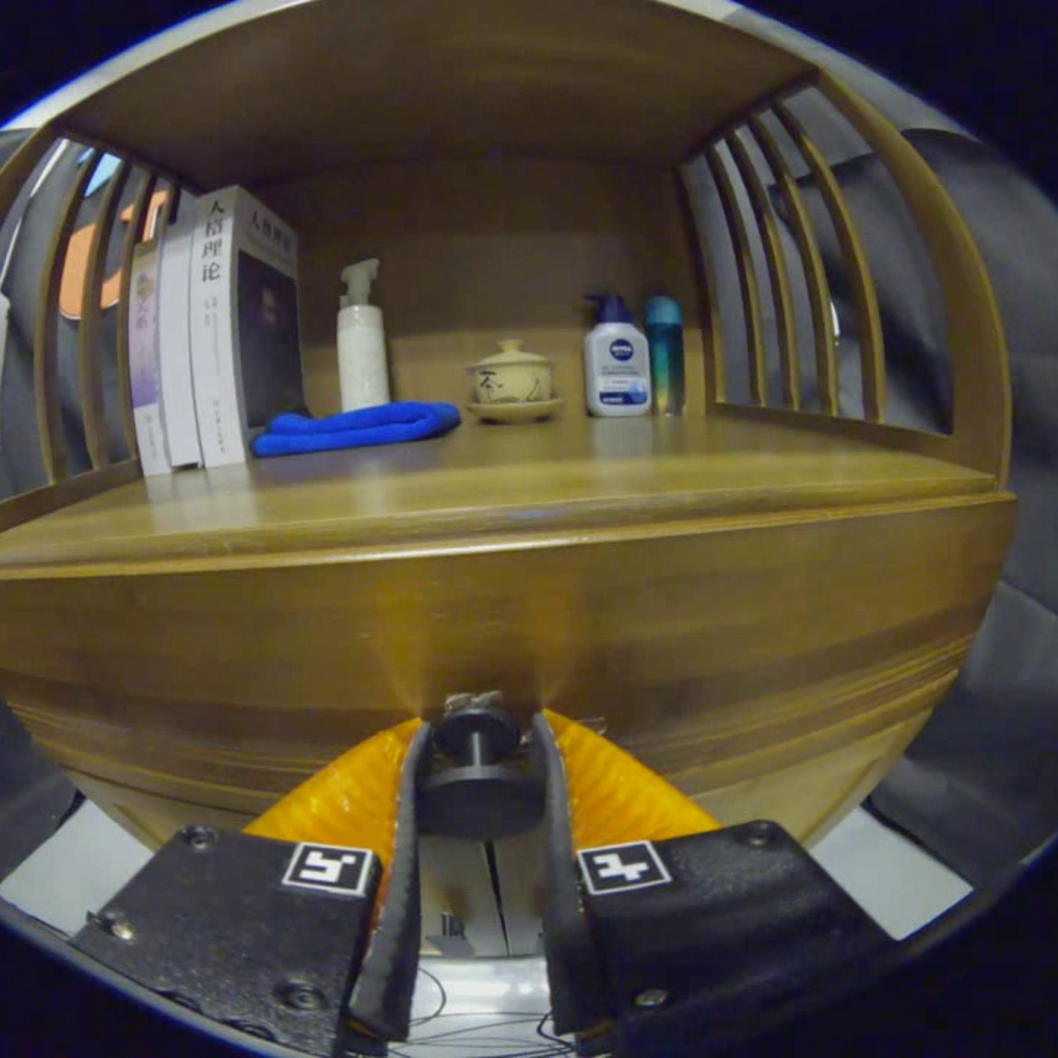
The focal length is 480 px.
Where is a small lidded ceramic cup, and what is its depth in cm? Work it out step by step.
Pixel: (512, 379)
Edges: (470, 382), (554, 382)
Apparent size = 554 - 470 = 84 px
Actual size ≈ 7.1 cm
Distance from the camera = focal length × actual size / apparent size = 480 × 7.1 / 84 = 40.6 cm
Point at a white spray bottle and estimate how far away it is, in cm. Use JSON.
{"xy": [362, 341], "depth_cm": 37.7}
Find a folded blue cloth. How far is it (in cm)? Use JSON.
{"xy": [356, 428], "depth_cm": 31.7}
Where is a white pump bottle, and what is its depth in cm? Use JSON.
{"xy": [616, 360], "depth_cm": 40.2}
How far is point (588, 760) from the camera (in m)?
0.112
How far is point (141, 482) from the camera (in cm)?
26.9
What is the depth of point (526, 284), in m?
0.409
